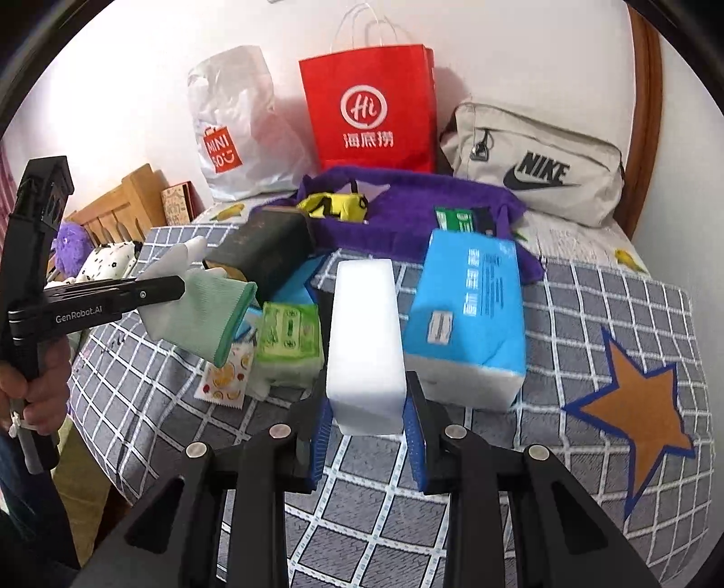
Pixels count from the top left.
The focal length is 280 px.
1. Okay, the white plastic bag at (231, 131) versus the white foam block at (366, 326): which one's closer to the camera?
white foam block
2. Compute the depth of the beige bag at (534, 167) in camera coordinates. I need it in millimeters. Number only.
353
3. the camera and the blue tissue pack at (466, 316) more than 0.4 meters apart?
no
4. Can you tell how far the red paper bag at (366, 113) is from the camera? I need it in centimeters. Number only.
40.8
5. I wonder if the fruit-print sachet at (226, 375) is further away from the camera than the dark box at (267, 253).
no
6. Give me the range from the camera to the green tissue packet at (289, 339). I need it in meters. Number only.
0.222
